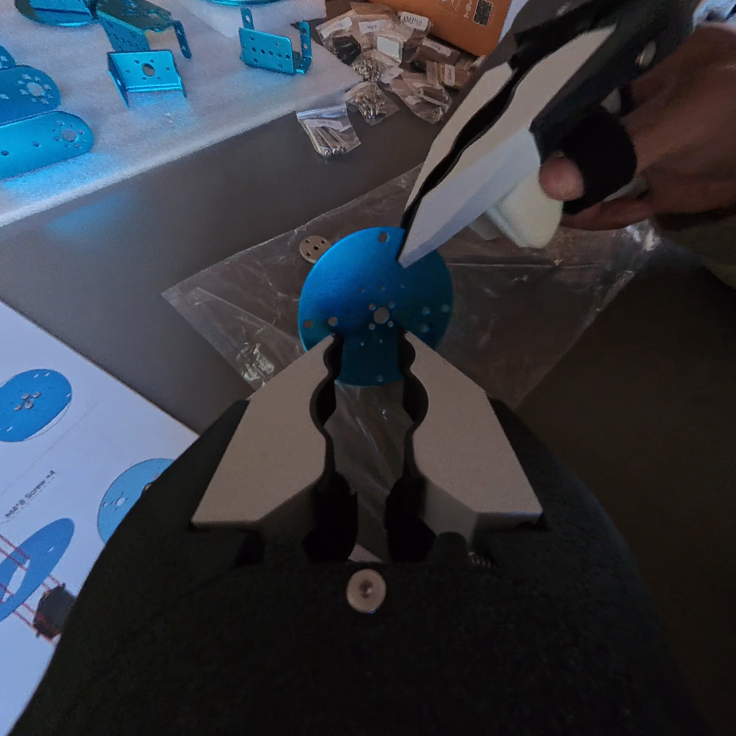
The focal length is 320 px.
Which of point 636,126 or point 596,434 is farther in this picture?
point 596,434

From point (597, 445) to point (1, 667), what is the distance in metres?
0.271

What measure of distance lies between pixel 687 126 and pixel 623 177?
0.031 meters

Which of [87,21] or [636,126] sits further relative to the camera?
[87,21]

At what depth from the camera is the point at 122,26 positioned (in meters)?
0.246

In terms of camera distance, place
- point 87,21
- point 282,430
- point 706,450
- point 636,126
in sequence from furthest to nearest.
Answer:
point 87,21 > point 706,450 > point 636,126 > point 282,430

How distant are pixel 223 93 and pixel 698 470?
0.417 meters

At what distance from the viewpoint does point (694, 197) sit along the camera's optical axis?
16.0 centimetres

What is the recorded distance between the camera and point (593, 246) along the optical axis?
0.237 meters

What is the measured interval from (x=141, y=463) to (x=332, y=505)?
9.0cm

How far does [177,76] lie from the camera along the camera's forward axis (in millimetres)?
243

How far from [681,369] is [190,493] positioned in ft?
0.883

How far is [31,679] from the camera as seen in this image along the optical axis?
11.9 centimetres

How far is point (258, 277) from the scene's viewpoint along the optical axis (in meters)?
0.199

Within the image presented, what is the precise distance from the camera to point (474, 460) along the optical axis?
7.6 centimetres

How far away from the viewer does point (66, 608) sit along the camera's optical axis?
128 millimetres

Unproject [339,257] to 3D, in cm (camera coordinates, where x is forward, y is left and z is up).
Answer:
(14.0, 1.2, 4.8)

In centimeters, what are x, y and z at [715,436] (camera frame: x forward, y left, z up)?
(18.3, -20.0, -4.0)

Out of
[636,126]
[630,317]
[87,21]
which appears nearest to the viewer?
[636,126]

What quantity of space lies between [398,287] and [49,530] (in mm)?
181

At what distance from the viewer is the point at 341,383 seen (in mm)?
176

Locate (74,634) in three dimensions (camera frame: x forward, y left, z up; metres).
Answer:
(0.049, 0.044, -0.040)
